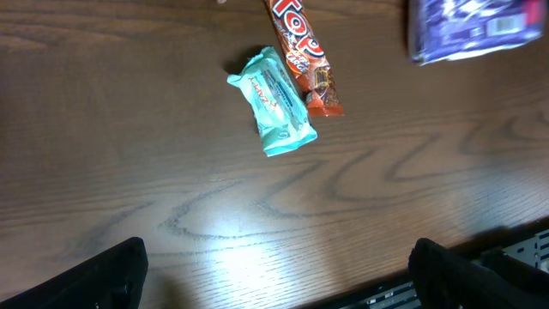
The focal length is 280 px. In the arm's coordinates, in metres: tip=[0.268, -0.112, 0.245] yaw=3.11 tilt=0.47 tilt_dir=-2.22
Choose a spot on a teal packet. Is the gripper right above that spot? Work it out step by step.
Teal packet: at (273, 102)
Spot straight below the gripper: (216, 165)
Offset right in the picture ≈ 0.058 m
Offset up in the picture ≈ 0.075 m
Picture right, in the arm's axes = (cos(yaw), sin(yaw)) = (cos(3.11), sin(3.11)) = (-1.000, 0.032)
Picture up, in the arm's axes = (-sin(yaw), cos(yaw)) = (-0.032, -1.000)
Move = offset right × picture right + offset up × picture up = 0.058 × (-1.000, 0.032) + 0.075 × (-0.032, -1.000) = (-0.060, -0.073) m
New position = tip + move = (0.268, -0.112) + (-0.060, -0.073) = (0.208, -0.185) m
Distance to move = √((-0.060)² + (-0.073)²) = 0.094 m
Lined up (within 0.02 m)? 0.094 ≥ 0.02, so no
